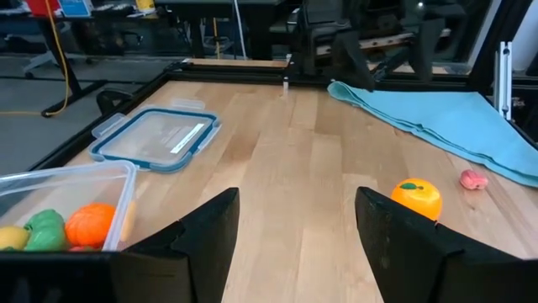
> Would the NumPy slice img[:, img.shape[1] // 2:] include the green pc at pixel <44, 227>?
No.
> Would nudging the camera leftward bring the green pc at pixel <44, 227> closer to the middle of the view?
Yes.
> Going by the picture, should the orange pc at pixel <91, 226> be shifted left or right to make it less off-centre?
Right.
